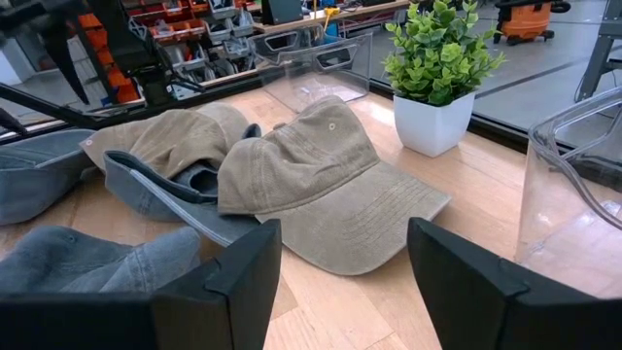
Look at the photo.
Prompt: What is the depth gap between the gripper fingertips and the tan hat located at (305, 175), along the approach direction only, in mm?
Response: 168

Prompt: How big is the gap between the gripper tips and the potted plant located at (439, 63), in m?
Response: 0.261

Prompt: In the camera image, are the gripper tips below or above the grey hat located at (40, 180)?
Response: Below

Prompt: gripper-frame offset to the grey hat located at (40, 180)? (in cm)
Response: left 34.1; down 8.0; forward 25.3

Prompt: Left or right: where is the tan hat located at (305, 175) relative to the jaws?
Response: left

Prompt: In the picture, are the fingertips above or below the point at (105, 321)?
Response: Above

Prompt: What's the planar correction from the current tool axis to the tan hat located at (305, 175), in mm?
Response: left 17; down 42

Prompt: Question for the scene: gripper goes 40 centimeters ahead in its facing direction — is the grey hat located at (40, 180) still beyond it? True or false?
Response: False

